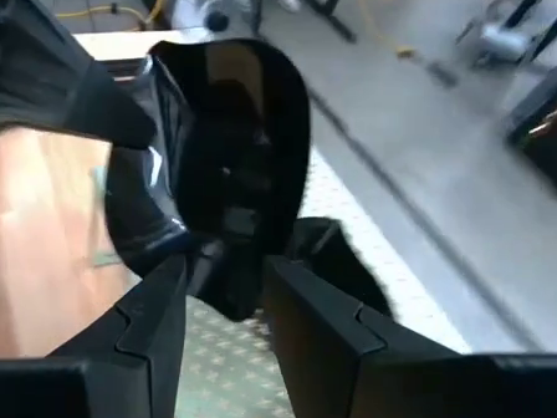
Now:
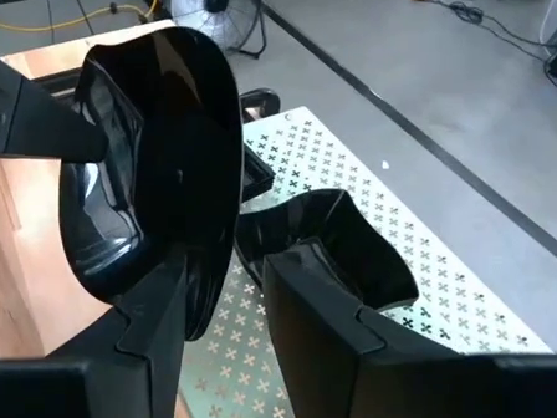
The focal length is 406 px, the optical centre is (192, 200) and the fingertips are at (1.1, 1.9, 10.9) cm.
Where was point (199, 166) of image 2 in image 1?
[247, 167]
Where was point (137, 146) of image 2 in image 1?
[184, 141]
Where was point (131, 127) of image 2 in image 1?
[179, 123]
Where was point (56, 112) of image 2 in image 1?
[116, 97]
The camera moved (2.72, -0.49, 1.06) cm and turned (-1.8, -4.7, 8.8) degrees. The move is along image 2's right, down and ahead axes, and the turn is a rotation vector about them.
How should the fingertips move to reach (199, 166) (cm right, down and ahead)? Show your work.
Match in image 1: (247, 167)
Lens distortion: small
Corrected for the turn = (247, 167) rotated by (1.8, 4.7, -8.8) degrees = (275, 143)
Disparity in x = 275 − 199 = 76 px
Pixels from centre = 275 − 192 = 83 px
Depth = (focal length × move right − pixels from centre × move ahead) ÷ disparity = (406 × 2.72 − 83 × 1.06) ÷ 76 = (1104.32 − 87.98) ÷ 76 = 1016.34 ÷ 76 = 13.4 cm
Right of the camera = (x − centre x) × depth ÷ focal length = (199 − 192) × 13.4 ÷ 406 = 0.2 cm
Down from the camera = (y − centre y) × depth ÷ focal length = (166 − 200) × 13.4 ÷ 406 = -1.1 cm
From the fingertips = (right, down, depth) − fingertips = (0.2, -1.1, 13.4) − (1.1, 1.9, 10.9) = (-0.9, -3.0, 2.5) cm
Between the fingers? no
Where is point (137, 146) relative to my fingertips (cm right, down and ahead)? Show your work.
Match in image 1: (184, 141)
Lens distortion: small
Corrected for the turn = (184, 141) rotated by (1.8, 4.7, -8.8) degrees = (207, 127)
Disparity in x = 207 − 137 = 70 px
Pixels from centre = 207 − 192 = 15 px
Depth = (focal length × move right − pixels from centre × move ahead) ÷ disparity = (406 × 2.72 − 15 × 1.06) ÷ 70 = (1104.32 − 15.9) ÷ 70 = 1088.42 ÷ 70 = 15.5 cm
Right of the camera = (x − centre x) × depth ÷ focal length = (137 − 192) × 15.5 ÷ 406 = -2.1 cm
Down from the camera = (y − centre y) × depth ÷ focal length = (146 − 200) × 15.5 ÷ 406 = -2.1 cm
From the fingertips = (right, down, depth) − fingertips = (-2.1, -2.1, 15.5) − (1.1, 1.9, 10.9) = (-3.2, -4.0, 4.6) cm
Between the fingers? no
